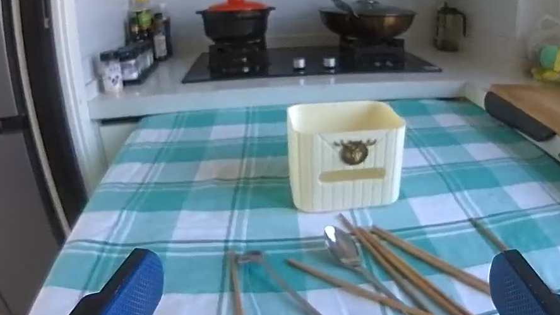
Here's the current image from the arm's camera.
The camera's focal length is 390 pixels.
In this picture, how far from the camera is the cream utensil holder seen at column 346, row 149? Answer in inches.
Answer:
About 20.7 inches.
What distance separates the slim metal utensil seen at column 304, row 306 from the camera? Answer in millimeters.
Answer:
About 395 millimeters.
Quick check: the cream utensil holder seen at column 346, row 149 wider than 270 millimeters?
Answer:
Nope.
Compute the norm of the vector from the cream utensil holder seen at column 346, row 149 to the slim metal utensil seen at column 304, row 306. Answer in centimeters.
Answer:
About 21.9 centimeters.
